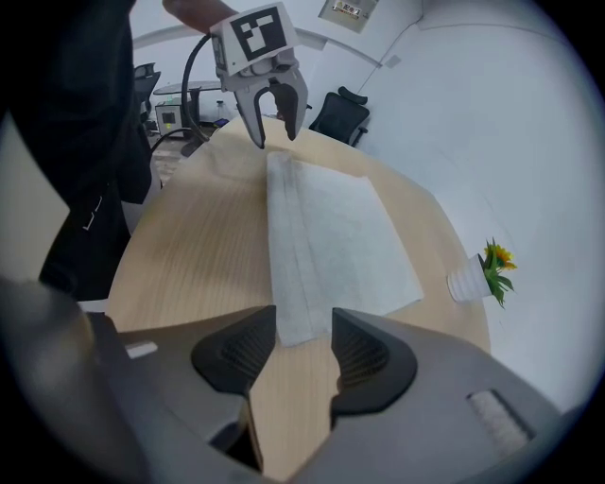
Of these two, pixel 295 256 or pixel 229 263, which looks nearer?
pixel 229 263

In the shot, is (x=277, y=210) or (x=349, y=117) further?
(x=349, y=117)

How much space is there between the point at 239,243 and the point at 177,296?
8.4 centimetres

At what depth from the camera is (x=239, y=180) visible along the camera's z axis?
0.202 metres

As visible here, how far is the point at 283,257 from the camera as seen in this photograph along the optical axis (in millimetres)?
161

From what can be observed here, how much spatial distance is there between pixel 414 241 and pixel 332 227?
0.745 feet

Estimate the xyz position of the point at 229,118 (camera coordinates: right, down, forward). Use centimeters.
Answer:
(-100.7, -161.2, 148.2)

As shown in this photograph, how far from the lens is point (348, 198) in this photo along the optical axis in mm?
270

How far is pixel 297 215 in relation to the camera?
0.660 ft

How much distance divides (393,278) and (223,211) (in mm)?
267

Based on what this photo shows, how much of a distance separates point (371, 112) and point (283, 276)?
2000mm

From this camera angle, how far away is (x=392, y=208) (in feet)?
1.053

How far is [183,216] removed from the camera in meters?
0.143

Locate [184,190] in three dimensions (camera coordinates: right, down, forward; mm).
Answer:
(-165, -65, 160)

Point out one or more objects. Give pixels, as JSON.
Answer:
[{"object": "narrow band", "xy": [288, 236]}]

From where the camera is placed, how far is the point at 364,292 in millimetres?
172

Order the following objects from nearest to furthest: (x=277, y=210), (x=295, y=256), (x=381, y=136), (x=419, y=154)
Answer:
(x=295, y=256) → (x=277, y=210) → (x=419, y=154) → (x=381, y=136)

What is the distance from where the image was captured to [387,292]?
0.604 feet
